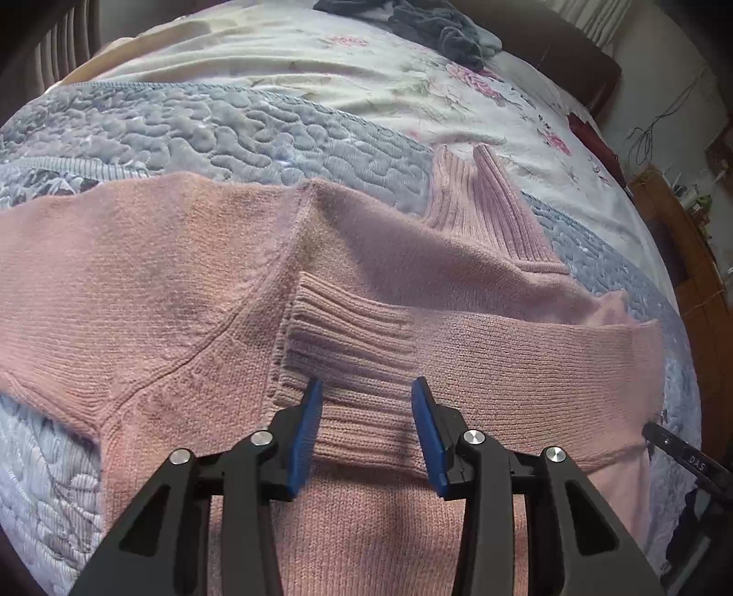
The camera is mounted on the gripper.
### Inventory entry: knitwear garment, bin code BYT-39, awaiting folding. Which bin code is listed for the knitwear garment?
Bin code BYT-39

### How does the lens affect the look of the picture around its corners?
The wide-angle view looks curved, and the corners fall off into darkness.

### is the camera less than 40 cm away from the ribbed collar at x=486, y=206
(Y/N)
Y

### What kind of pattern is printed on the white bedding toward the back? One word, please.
Floral

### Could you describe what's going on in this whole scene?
A pink knitted sweater is spread out on a bed, with one sleeve folded across its front and the other stretched out to the left. Under it is a quilted blue-grey cover, with floral bedding and a dark grey cloth further back. Two black gripper fingers with blue pads reach in from the bottom edge.

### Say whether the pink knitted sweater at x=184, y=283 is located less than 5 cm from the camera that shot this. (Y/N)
N

